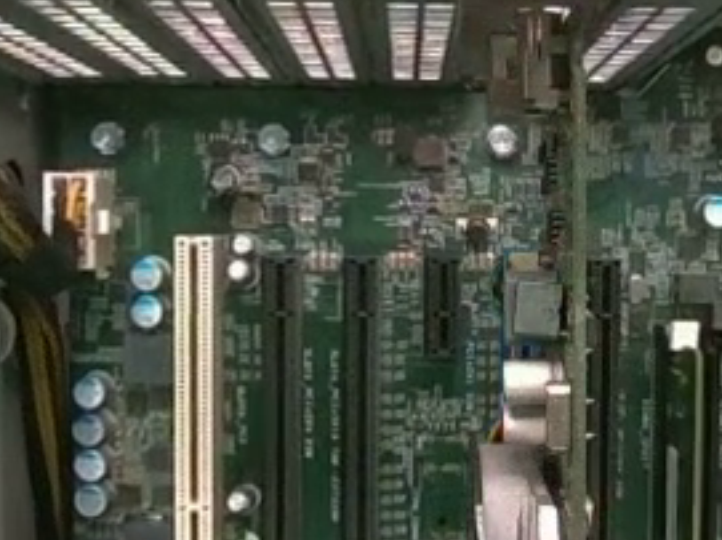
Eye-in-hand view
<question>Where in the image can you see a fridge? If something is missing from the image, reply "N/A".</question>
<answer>N/A</answer>
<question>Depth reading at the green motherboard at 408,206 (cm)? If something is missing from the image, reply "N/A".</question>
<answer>27.0</answer>
